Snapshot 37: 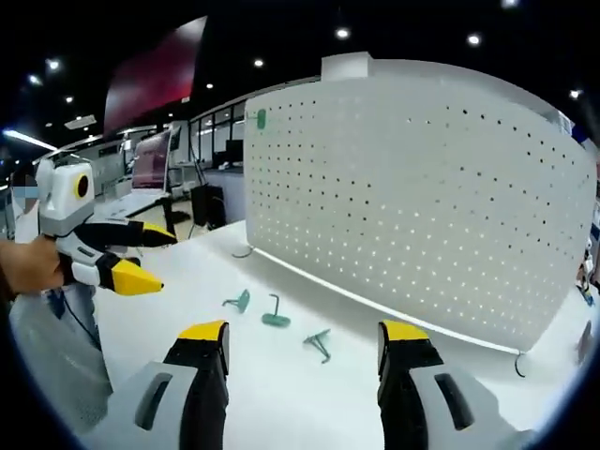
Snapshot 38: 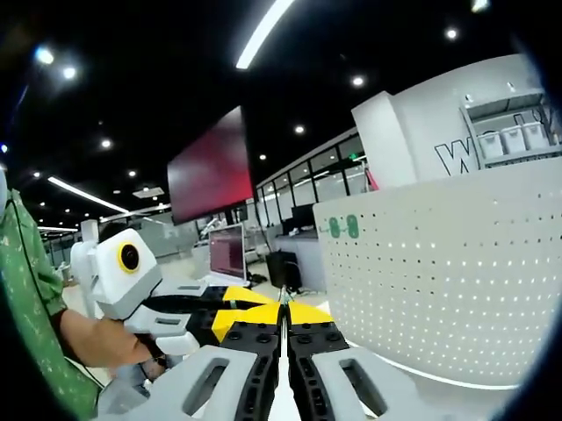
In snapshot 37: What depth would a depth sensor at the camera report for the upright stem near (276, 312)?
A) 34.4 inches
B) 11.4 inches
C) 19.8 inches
B)

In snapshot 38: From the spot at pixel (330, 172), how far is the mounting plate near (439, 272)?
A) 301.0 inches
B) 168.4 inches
B)

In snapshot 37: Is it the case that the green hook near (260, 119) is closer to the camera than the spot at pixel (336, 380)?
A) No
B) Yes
A)

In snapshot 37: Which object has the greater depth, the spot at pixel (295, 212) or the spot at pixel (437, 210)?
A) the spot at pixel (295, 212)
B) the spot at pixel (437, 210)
A)

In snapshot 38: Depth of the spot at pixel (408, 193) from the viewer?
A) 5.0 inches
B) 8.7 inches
B)

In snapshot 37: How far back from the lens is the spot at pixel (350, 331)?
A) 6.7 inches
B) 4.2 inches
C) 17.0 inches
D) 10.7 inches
D)

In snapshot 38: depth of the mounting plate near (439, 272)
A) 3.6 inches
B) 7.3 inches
B)

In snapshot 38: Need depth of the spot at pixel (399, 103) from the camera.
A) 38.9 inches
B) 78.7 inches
B)

